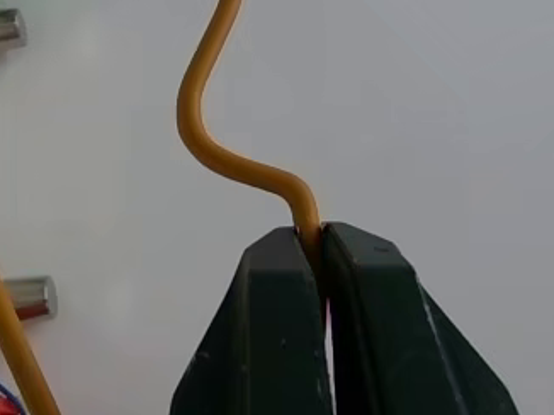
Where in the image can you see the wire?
(220,33)

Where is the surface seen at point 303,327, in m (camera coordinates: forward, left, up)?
(0.070, -0.003, -0.012)

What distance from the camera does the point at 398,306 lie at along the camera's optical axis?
73mm

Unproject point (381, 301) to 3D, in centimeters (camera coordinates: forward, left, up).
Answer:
(7.4, -1.1, -1.0)

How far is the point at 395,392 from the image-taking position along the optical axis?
0.208 feet

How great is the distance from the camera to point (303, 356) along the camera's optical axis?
0.218ft

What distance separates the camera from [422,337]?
0.07 meters

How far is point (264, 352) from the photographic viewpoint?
6.7cm

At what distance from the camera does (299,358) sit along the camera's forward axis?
2.61 inches

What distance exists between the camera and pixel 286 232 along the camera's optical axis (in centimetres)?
9.9

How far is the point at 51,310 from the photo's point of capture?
24.30 inches
